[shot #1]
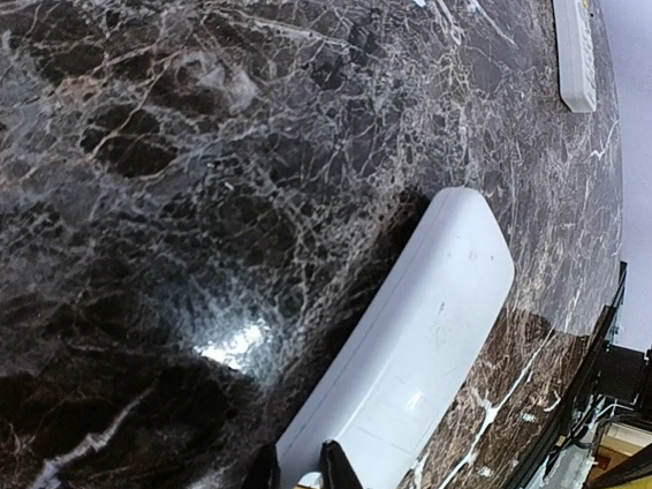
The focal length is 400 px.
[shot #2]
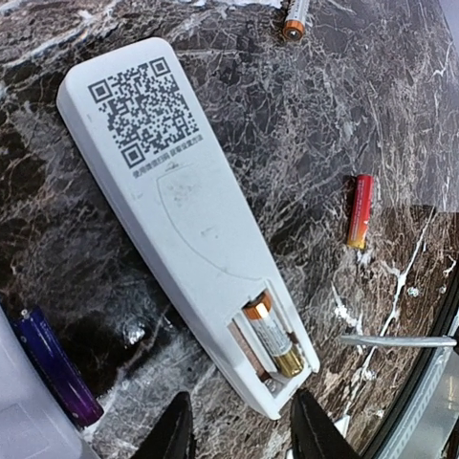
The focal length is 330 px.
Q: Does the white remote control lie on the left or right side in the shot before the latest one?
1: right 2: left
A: 1
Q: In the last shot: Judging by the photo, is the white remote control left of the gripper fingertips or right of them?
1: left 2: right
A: 1
